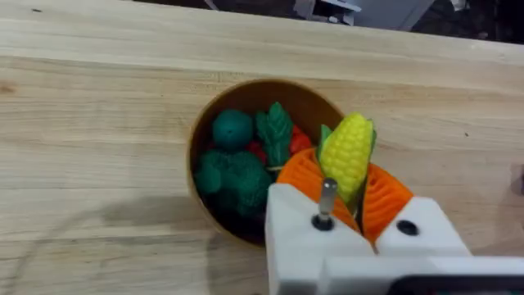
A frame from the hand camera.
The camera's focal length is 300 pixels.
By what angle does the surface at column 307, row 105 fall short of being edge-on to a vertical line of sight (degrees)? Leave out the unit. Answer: 15
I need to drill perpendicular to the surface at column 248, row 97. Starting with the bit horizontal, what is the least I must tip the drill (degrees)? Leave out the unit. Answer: 15
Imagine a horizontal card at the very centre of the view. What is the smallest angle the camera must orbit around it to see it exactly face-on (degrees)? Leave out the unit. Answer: 22
